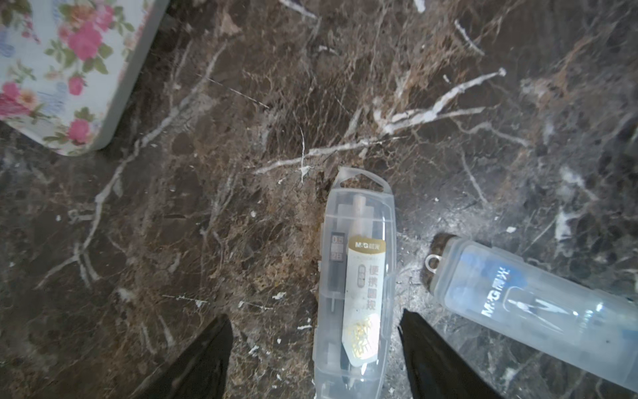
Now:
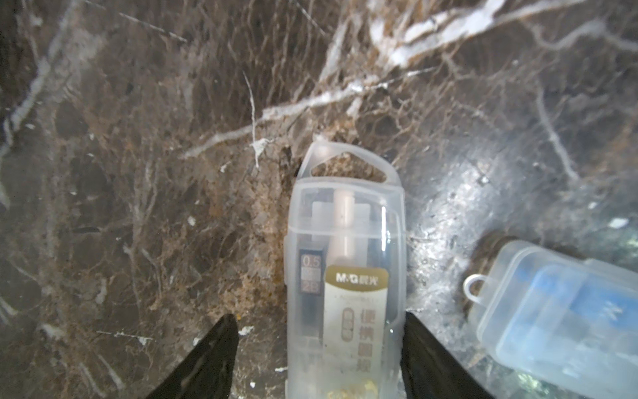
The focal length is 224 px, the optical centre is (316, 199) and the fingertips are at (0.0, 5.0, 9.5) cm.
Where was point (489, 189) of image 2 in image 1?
[439, 205]
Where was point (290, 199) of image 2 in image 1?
[327, 199]
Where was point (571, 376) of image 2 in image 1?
[486, 315]
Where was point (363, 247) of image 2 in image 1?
[370, 227]
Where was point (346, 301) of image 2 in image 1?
[361, 260]
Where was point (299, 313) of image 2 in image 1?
[328, 273]
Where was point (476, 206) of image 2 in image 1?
[431, 215]
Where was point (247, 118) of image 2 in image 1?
[299, 153]
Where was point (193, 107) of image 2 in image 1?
[266, 144]
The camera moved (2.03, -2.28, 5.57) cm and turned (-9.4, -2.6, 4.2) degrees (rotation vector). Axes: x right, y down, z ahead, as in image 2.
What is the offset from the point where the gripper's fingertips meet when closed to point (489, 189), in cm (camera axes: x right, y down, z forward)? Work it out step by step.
Same point in image 1: (439, 205)
Lens distortion: small
With the camera's turn undone = (439, 205) rotated by (9.4, 2.6, -4.2) degrees = (453, 158)
Parallax in x = 453 - 489 = -36 px
Pixels from centre = 453 - 316 = 137 px
Depth = (focal length * move right - pixels from centre * move ahead) / parallax = (224 * 2.03 - 137 * 5.57) / (-36) = (454.72 - 763.09) / (-36) = -308.37 / (-36) = 8.6 cm
Right of the camera = (x - centre x) * depth / focal length = (489 - 316) * 8.6 / 224 = 6.6 cm
Down from the camera = (y - centre y) * depth / focal length = (189 - 199) * 8.6 / 224 = -0.4 cm
Offset = (right, down, depth) - fingertips = (6.6, -0.4, 8.6) - (0.0, 5.0, 9.5) = (6.6, -5.4, -0.9) cm
If I closed now, would that point be between the fingertips? no
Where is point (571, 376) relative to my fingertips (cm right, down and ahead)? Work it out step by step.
Same point in image 1: (486, 315)
Lens distortion: small
With the camera's turn undone = (486, 315) rotated by (9.4, 2.6, -4.2) degrees = (498, 263)
Parallax in y = 263 - 376 = -113 px
Pixels from centre = 263 - 199 = 64 px
Depth = (focal length * move down - pixels from centre * move ahead) / parallax = (224 * (-2.28) - 64 * 5.57) / (-113) = (-510.72 - 356.48) / (-113) = -867.2 / (-113) = 7.7 cm
Right of the camera ≈ 8.8 cm
Down from the camera ≈ 5.7 cm
Offset = (right, down, depth) - fingertips = (8.8, 5.7, 7.7) - (0.0, 5.0, 9.5) = (8.8, 0.7, -1.8) cm
If I closed now, would that point be between the fingertips? no
